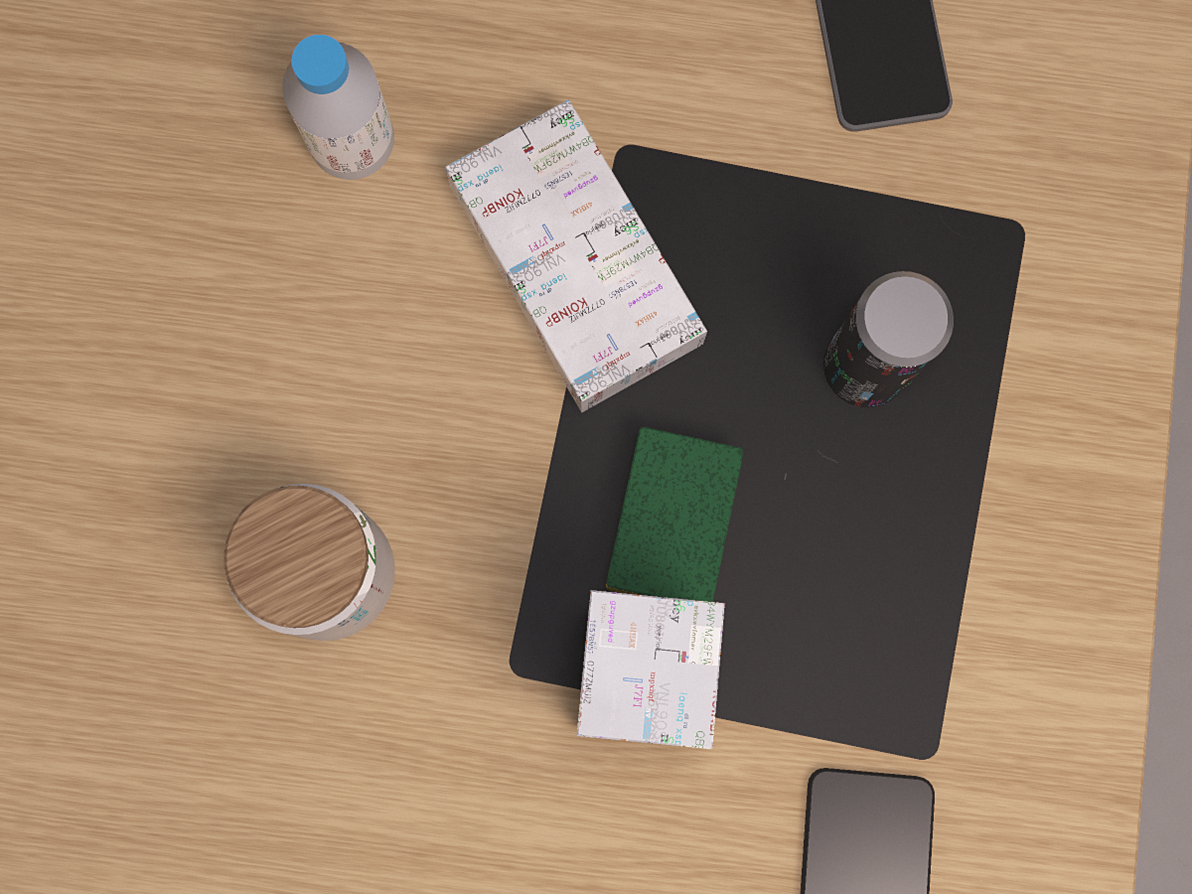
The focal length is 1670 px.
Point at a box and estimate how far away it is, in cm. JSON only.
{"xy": [651, 670], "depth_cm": 81.3}
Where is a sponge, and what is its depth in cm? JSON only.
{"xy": [674, 517], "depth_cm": 98.3}
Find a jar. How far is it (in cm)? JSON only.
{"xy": [308, 563], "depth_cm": 89.5}
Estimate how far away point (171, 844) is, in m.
0.99
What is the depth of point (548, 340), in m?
0.99
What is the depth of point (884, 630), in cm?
100.7
